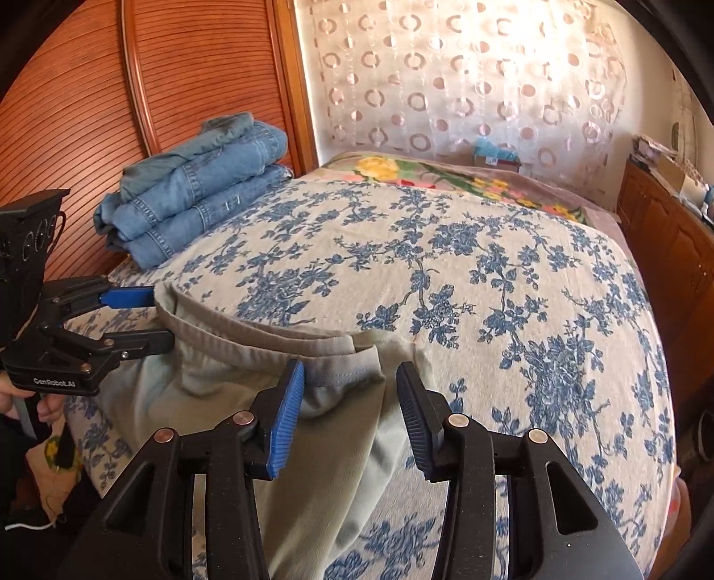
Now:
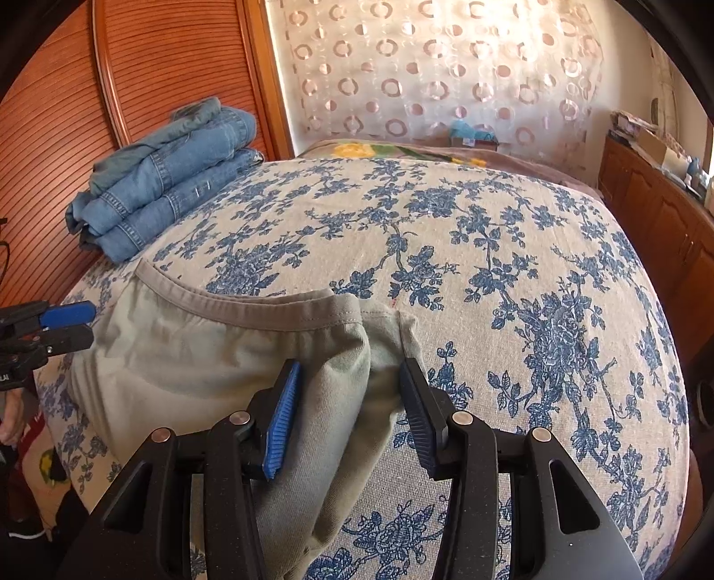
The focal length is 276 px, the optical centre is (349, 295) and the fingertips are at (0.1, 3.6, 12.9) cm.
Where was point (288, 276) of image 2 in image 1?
[318, 305]
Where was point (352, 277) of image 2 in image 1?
[378, 311]
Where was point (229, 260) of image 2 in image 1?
[260, 282]
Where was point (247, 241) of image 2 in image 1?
[278, 263]
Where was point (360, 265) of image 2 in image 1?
[386, 300]
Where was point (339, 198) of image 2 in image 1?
[367, 227]
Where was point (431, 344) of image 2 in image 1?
[445, 379]
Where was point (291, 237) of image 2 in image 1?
[321, 264]
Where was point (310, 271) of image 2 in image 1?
[339, 302]
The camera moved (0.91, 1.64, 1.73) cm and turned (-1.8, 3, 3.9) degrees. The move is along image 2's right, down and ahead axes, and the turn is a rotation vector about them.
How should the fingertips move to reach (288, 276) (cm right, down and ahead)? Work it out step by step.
Same point in image 1: (318, 305)
Lens distortion: small
Corrected for the turn = (318, 305) rotated by (1.8, -3, -3.9) degrees = (304, 299)
Shift in y = 299 - 276 = 23 px
Pixels from centre = 299 - 295 = 4 px
Depth = (focal length * move down - pixels from centre * move ahead) / shift = (276 * 1.64 - 4 * 1.73) / 23 = (452.64 - 6.92) / 23 = 445.72 / 23 = 19.4 cm
Right of the camera = (x - centre x) * depth / focal length = (288 - 349) * 19.4 / 276 = -4.3 cm
Down from the camera = (y - centre y) * depth / focal length = (276 - 295) * 19.4 / 276 = -1.3 cm
From the fingertips = (right, down, depth) - fingertips = (-4.3, -1.3, 19.4) - (0.1, 3.6, 12.9) = (-4.4, -4.9, 6.5) cm
Is that point where the fingertips would close? no
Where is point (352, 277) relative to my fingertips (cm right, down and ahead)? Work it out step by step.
Same point in image 1: (378, 311)
Lens distortion: small
Corrected for the turn = (378, 311) rotated by (1.8, -3, -3.9) degrees = (364, 301)
Shift in y = 301 - 277 = 24 px
Pixels from centre = 301 - 295 = 6 px
Depth = (focal length * move down - pixels from centre * move ahead) / shift = (276 * 1.64 - 6 * 1.73) / 24 = (452.64 - 10.38) / 24 = 442.26 / 24 = 18.4 cm
Right of the camera = (x - centre x) * depth / focal length = (352 - 349) * 18.4 / 276 = 0.2 cm
Down from the camera = (y - centre y) * depth / focal length = (277 - 295) * 18.4 / 276 = -1.2 cm
From the fingertips = (right, down, depth) - fingertips = (0.2, -1.2, 18.4) - (0.1, 3.6, 12.9) = (0.1, -4.8, 5.5) cm
Is that point where the fingertips would close? no
